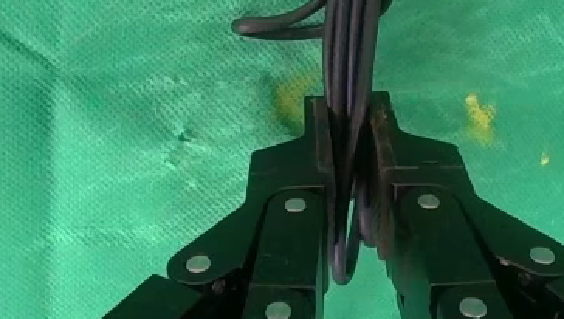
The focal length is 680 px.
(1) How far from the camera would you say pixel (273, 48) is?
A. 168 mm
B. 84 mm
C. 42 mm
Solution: A
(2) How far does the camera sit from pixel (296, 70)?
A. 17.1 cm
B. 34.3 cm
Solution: A
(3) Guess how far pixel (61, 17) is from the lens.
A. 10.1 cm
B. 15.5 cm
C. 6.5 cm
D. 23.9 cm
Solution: B
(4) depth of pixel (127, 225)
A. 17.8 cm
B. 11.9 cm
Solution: A
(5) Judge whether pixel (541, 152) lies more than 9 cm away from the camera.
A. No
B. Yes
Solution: B
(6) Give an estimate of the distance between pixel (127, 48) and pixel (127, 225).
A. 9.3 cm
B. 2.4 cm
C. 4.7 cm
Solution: C
